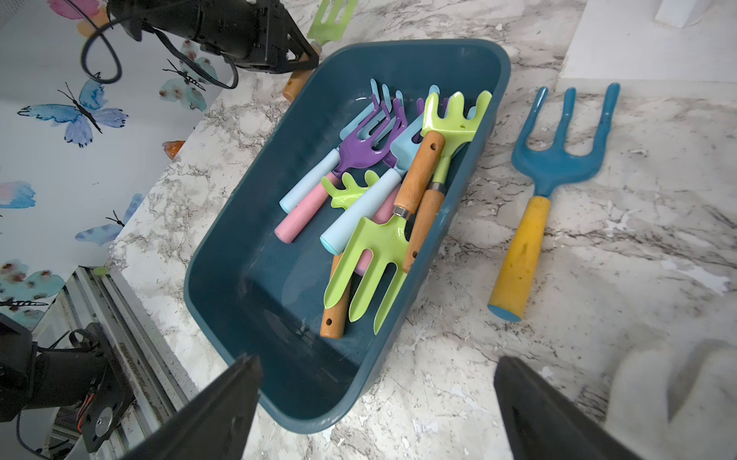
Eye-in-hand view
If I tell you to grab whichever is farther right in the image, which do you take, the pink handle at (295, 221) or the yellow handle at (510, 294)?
the yellow handle
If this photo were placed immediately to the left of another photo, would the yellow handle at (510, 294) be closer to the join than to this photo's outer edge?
yes
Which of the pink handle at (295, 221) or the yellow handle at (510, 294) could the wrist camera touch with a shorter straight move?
the yellow handle
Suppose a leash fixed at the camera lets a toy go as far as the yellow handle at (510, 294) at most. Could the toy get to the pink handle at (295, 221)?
no
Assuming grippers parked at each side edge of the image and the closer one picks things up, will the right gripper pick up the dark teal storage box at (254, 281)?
no
